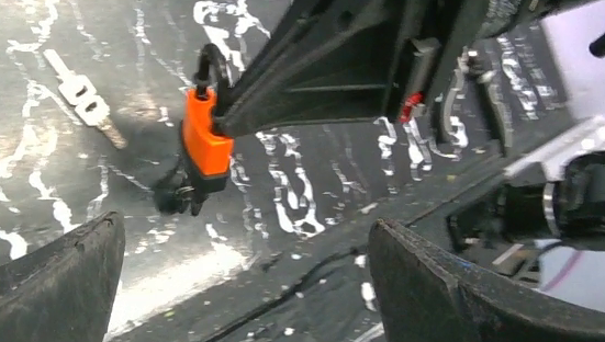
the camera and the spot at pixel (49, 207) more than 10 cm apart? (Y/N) Y
